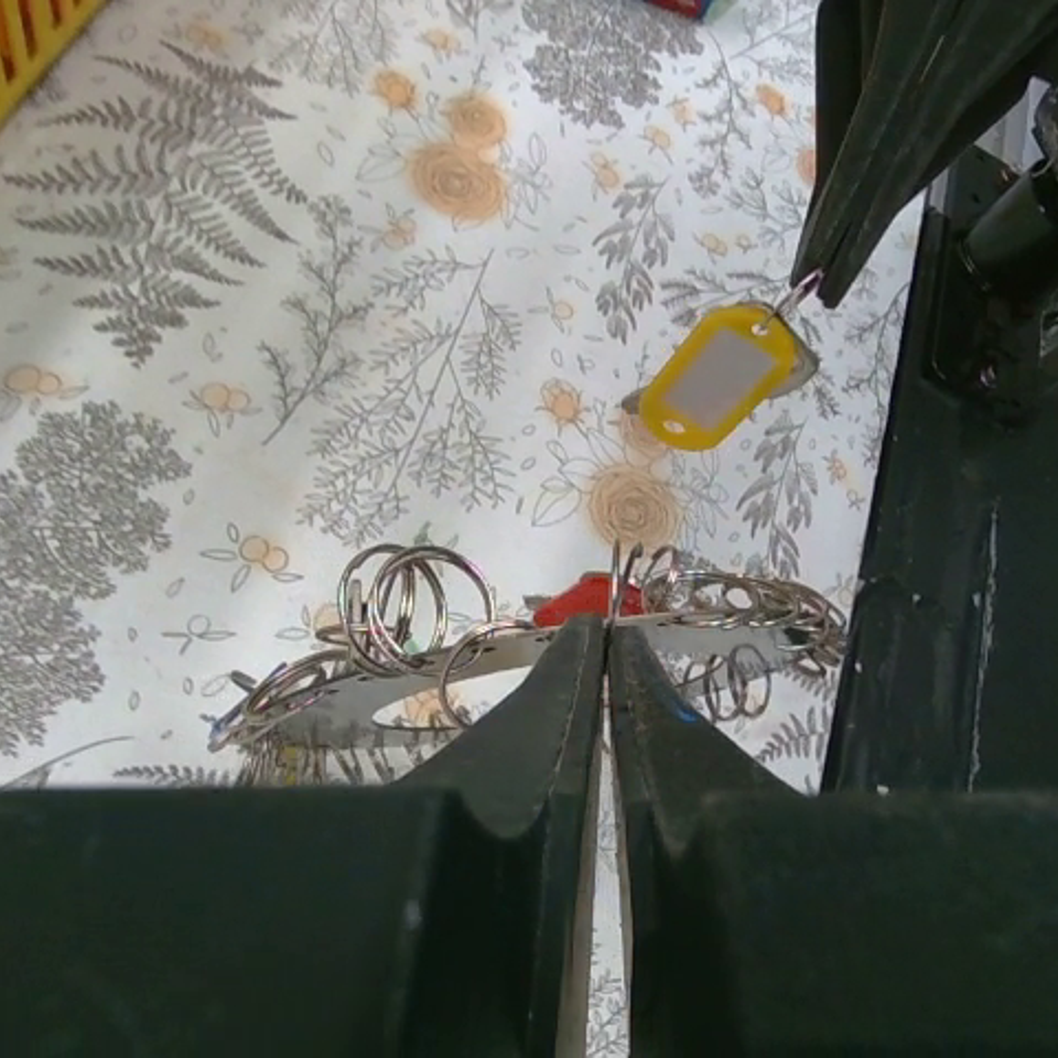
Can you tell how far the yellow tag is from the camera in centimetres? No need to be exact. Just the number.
18
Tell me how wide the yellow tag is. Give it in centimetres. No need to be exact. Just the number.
2
